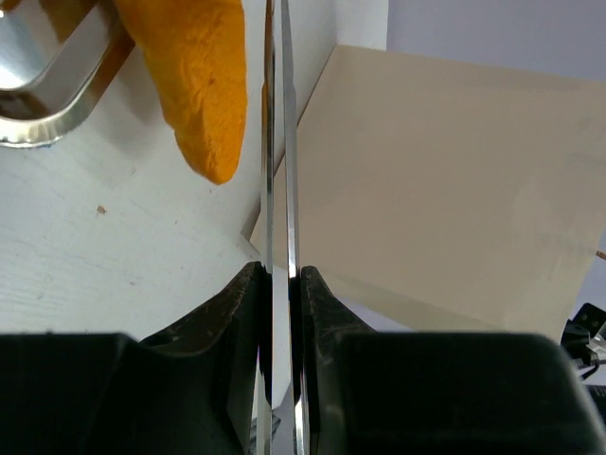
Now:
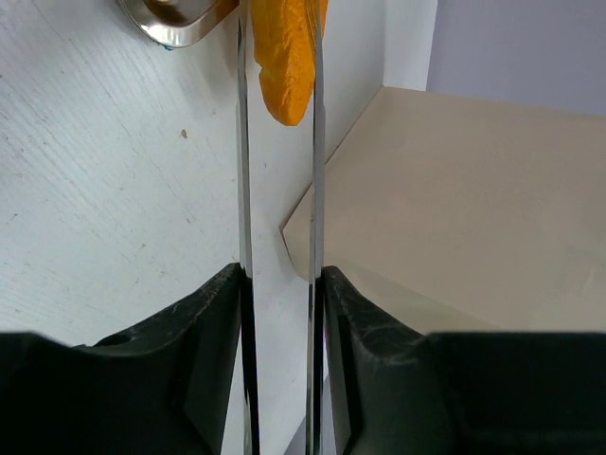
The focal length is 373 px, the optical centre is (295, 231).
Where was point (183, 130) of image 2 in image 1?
[98, 207]
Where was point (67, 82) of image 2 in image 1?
out of view
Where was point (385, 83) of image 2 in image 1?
[340, 41]
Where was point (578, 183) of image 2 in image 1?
[550, 162]
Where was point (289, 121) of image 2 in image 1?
[219, 181]
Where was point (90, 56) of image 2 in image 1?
out of view
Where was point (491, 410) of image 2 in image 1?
on the gripper
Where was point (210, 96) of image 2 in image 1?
[123, 157]
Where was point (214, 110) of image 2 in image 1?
[133, 168]
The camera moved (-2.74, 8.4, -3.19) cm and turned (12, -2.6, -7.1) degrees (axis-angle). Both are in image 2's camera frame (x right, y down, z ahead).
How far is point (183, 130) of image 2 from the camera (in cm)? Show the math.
In image 1: (98, 207)
Lens distortion: small
Without the rotation = (98, 207) rotated by (-12, 2.6, 7.1) degrees = (118, 262)
Disparity in y = 262 - 130 = 132 px
Pixels from centre = 262 - 231 = 31 px
Depth = (focal length * move down - pixels from centre * move ahead) / disparity = (373 * 8.4 - 31 * (-3.19)) / 132 = (3133.2 - (-98.89)) / 132 = 3232.09 / 132 = 24.5 cm
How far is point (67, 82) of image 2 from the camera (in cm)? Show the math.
In image 1: out of view, so can't triangulate
Depth by eye ~ 17.4 cm
